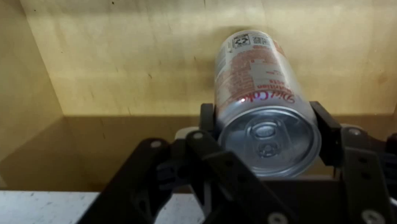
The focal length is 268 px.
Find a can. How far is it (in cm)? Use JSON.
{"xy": [256, 73], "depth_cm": 15.8}
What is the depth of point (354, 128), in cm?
12.8
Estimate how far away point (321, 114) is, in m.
0.147
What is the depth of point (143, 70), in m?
0.258
